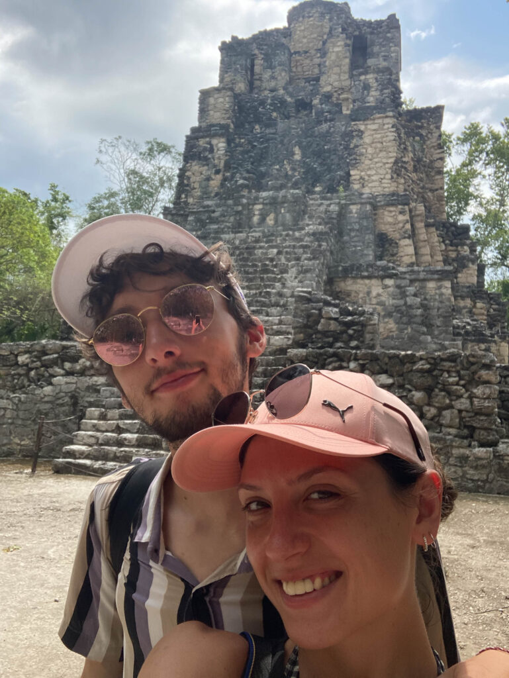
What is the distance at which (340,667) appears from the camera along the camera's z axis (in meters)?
0.95

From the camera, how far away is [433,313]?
377 inches

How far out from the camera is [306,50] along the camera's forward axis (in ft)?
61.4

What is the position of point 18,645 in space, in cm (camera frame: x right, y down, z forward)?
(-122, 159, 256)

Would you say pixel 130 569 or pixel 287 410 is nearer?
pixel 287 410

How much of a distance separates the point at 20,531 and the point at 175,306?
376 cm

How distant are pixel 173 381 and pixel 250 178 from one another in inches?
616

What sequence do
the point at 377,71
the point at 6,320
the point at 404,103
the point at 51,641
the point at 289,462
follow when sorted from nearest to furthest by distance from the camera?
the point at 289,462
the point at 51,641
the point at 6,320
the point at 377,71
the point at 404,103

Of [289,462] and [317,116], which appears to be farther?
[317,116]

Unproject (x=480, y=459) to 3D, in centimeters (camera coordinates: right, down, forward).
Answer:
(258, 138, 561)

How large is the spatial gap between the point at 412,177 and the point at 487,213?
10.4 metres

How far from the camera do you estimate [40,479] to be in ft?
20.2

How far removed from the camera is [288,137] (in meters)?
17.5

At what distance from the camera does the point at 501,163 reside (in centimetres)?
2356

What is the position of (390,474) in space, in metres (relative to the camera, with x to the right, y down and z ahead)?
(0.27, 0.27, 0.99)

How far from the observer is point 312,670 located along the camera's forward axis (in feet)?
3.07

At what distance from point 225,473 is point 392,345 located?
8.76 meters

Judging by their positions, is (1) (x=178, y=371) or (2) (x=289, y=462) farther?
(1) (x=178, y=371)

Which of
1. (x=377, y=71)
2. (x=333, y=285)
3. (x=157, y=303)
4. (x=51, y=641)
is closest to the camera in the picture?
(x=157, y=303)

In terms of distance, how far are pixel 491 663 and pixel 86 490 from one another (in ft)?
17.8

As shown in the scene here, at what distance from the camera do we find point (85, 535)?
142 cm

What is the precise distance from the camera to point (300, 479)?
0.98 meters

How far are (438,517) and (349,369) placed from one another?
211 inches
